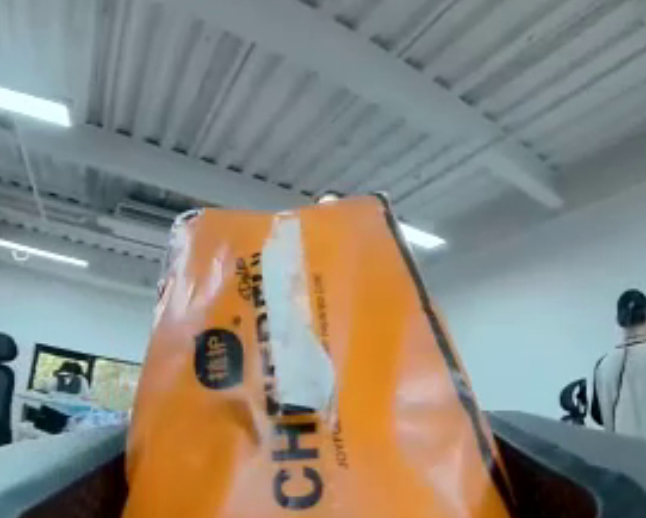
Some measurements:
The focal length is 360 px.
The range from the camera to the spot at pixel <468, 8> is 148 centimeters.
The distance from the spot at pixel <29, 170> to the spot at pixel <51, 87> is 81 centimeters.
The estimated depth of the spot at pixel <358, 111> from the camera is 225 centimeters.
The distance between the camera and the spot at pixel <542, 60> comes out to 171 centimeters.
